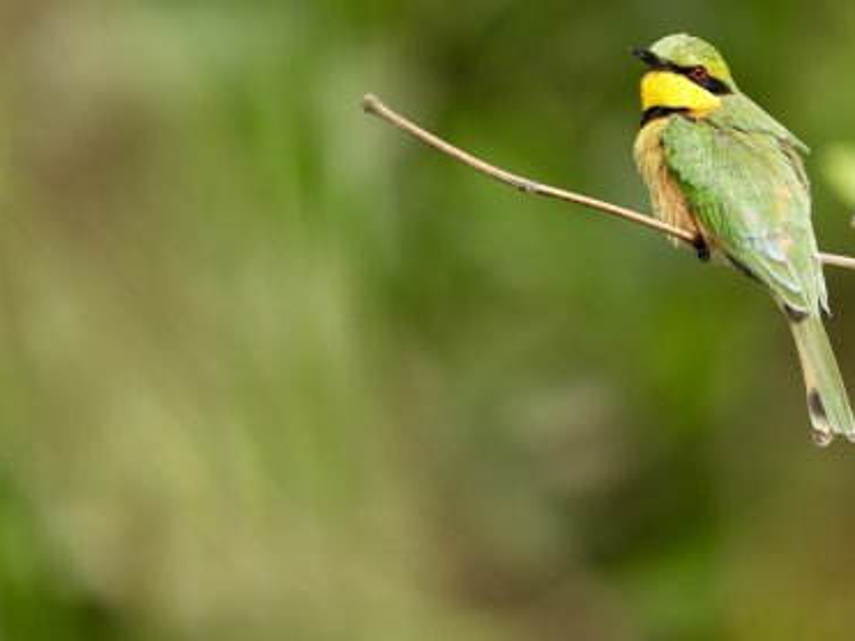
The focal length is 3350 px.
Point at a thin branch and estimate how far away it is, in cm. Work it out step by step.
Pixel: (517, 178)
Edge pixels: (365, 109), (690, 240)
Size in the image = sqrt((690 - 365)^2 + (240 - 109)^2) = 350 px
Actual size ≈ 11.7 cm
Distance from the camera = focal length * actual size / size in the image = 3350 * 11.7 / 350 = 112.0 cm
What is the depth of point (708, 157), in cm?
130.7
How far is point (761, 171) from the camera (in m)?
1.308
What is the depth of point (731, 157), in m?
1.313
